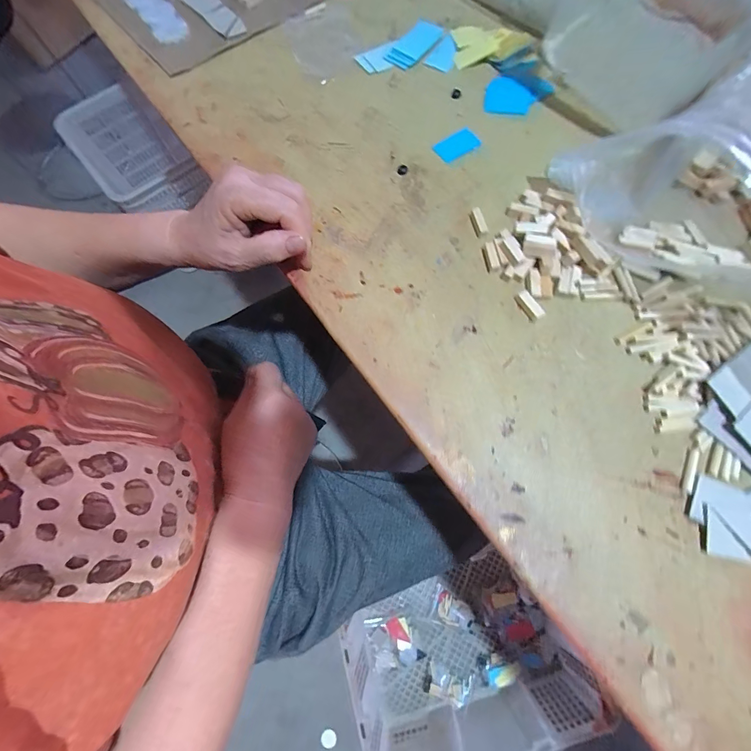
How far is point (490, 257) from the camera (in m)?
0.29
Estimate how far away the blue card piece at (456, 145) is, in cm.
33.6
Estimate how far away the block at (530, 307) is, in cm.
27.3
